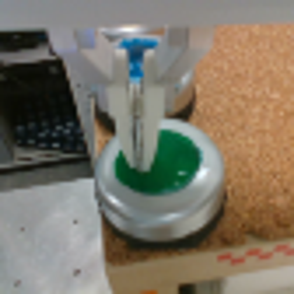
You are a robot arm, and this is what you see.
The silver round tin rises 3.6 cm from the table.
